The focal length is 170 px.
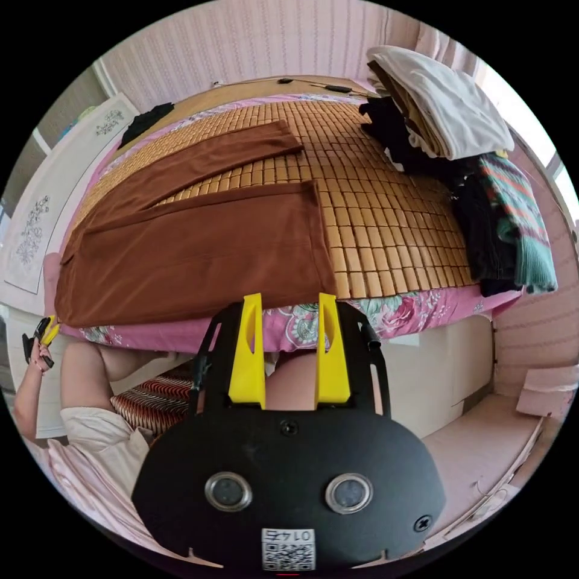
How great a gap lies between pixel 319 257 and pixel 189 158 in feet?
1.588

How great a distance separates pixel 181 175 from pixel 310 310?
46.0 cm

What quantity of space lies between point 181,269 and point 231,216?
0.124 meters

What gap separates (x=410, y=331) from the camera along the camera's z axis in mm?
251

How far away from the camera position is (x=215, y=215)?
268mm

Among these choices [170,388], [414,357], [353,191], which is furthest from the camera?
[414,357]

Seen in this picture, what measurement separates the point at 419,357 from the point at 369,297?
32.03 inches

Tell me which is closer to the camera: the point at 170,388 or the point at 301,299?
the point at 301,299

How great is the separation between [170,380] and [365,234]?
1.971 ft

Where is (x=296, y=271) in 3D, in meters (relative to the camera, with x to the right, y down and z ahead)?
(0.007, -0.034, 0.231)

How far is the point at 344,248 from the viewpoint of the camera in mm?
249

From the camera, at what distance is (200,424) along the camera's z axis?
0.042 metres

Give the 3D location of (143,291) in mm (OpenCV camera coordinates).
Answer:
(-274, -7, 242)

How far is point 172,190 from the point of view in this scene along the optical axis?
29.8 centimetres

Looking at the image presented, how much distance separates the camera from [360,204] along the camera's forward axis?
0.872 ft

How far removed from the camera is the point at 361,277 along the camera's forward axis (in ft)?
0.777

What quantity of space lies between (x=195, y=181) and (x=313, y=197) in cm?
28.2

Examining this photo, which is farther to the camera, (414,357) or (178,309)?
(414,357)

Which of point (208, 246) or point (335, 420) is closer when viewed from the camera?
point (335, 420)

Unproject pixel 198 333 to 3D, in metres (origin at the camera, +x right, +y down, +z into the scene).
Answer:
(-0.149, 0.061, 0.243)

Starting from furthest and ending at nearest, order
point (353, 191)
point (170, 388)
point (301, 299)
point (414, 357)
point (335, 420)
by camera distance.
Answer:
point (414, 357)
point (170, 388)
point (353, 191)
point (301, 299)
point (335, 420)

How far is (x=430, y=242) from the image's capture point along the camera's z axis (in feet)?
0.802

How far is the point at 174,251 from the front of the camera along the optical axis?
0.256m
